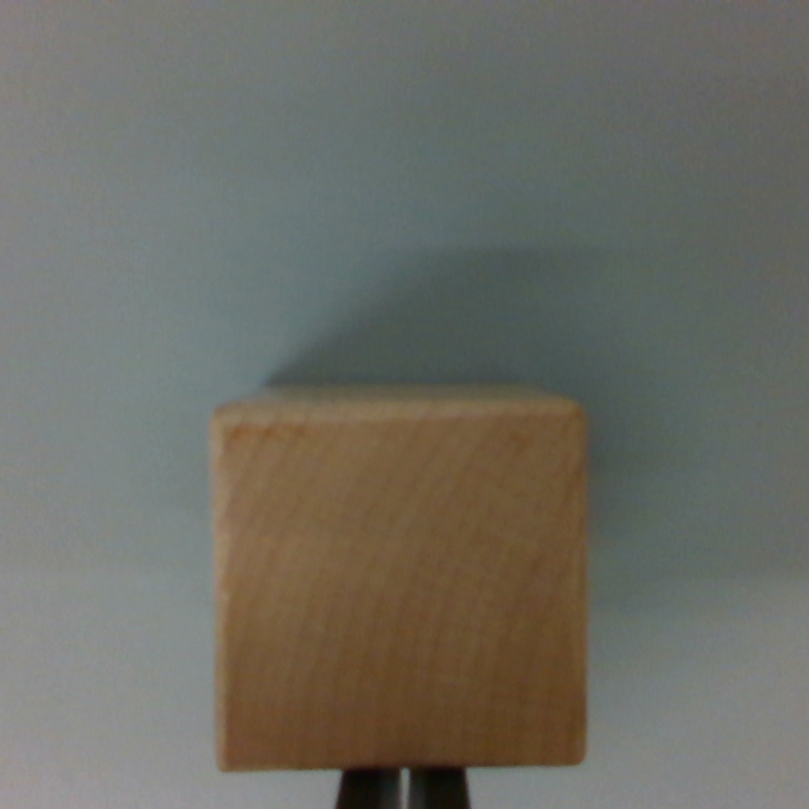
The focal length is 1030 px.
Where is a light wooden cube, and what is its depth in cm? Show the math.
Position in the image: (398, 526)
Opposite edges: (216, 579), (585, 574)
Span in pixels = sqrt((585 - 216)^2 + (579 - 574)^2) = 369 px
True span ≈ 4.1 cm
Distance from the camera = focal length * true span / span in pixels = 1030 * 4.1 / 369 = 11.4 cm
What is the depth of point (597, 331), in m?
0.16
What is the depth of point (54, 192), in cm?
15.4
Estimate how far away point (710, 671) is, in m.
0.17
